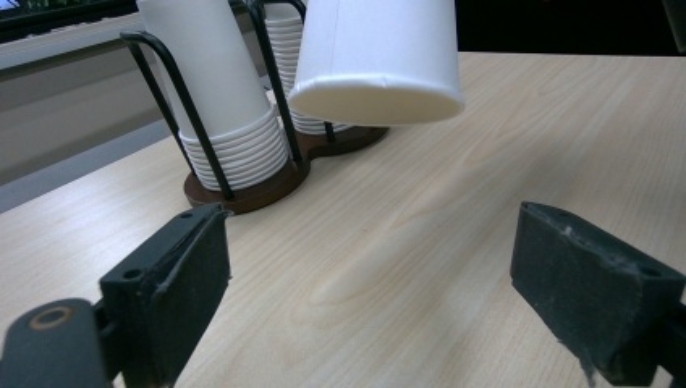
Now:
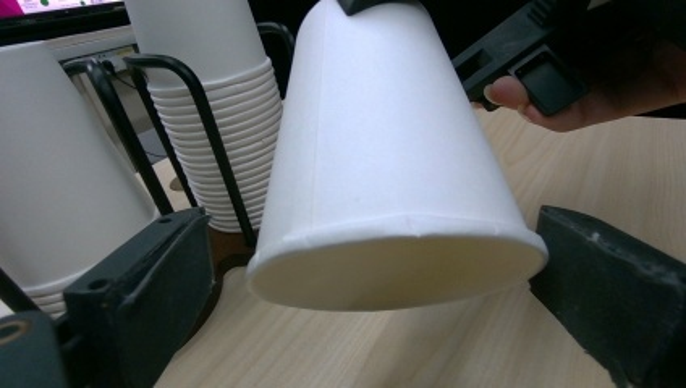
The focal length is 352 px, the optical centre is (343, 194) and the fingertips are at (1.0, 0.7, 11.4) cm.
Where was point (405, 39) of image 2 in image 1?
out of view
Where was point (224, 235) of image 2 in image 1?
[309, 136]
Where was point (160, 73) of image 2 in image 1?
[279, 8]
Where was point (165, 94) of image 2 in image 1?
[279, 24]
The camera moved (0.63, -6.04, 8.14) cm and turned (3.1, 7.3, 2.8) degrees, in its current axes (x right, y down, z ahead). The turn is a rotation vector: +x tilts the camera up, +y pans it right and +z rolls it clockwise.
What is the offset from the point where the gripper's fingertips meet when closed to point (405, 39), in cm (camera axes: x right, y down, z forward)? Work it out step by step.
In image 1: out of view, so can't triangulate
Depth by eye ≈ 9.9 cm
Right of the camera = (x − centre x) × depth ÷ focal length = (405 − 343) × 9.9 ÷ 352 = 1.7 cm
Down from the camera = (y − centre y) × depth ÷ focal length = (39 − 194) × 9.9 ÷ 352 = -4.4 cm
Offset = (right, down, depth) − fingertips = (1.7, -4.4, 9.9) − (1.0, 0.7, 11.4) = (0.7, -5.1, -1.5) cm
Between the fingers? no
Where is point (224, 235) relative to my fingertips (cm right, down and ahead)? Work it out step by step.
In image 1: (309, 136)
Lens distortion: small
With the camera's turn undone = (309, 136) rotated by (-3.1, -7.3, -2.8) degrees = (261, 157)
Shift in y = 157 − 235 = -78 px
Pixels from centre = 157 − 194 = -37 px
Depth = (focal length × move down − pixels from centre × move ahead) ÷ shift = (352 × (-6.04) − (-37) × 8.14) ÷ (-78) = (-2126.08 − (-301.18)) ÷ (-78) = -1824.9 ÷ (-78) = 23.4 cm
Right of the camera = (x − centre x) × depth ÷ focal length = (224 − 343) × 23.4 ÷ 352 = -7.9 cm
Down from the camera = (y − centre y) × depth ÷ focal length = (235 − 194) × 23.4 ÷ 352 = 2.7 cm
Offset = (right, down, depth) − fingertips = (-7.9, 2.7, 23.4) − (1.0, 0.7, 11.4) = (-8.9, 2.0, 12.0) cm
Between the fingers? no
